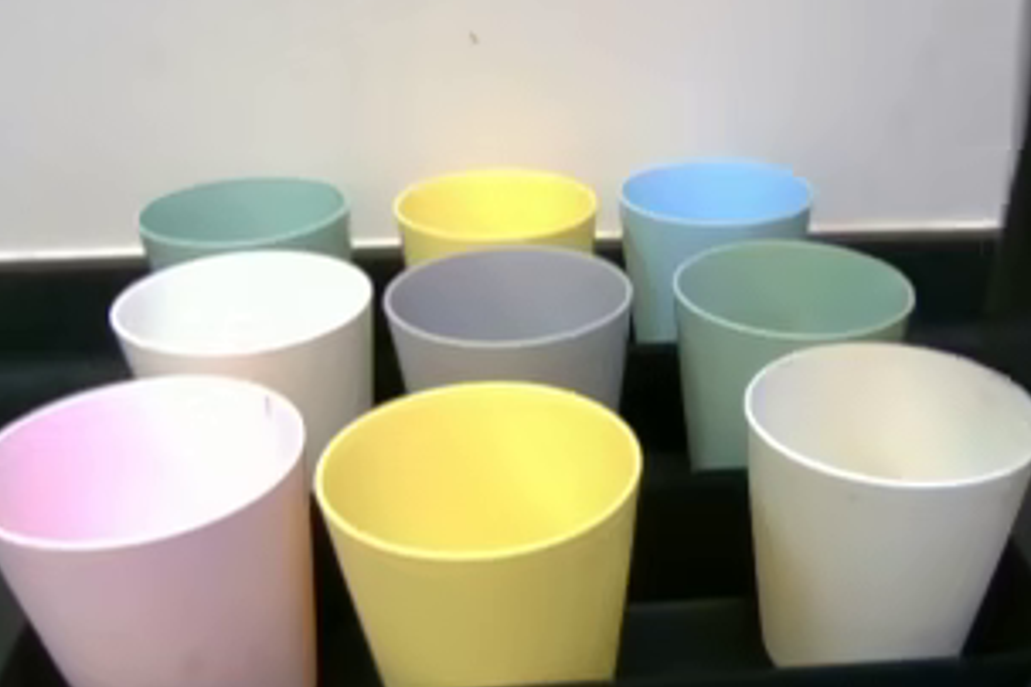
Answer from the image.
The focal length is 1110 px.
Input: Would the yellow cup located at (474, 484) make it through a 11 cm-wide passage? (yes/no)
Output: Yes.
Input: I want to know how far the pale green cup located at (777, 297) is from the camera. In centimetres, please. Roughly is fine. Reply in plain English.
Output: 40 cm, roughly.
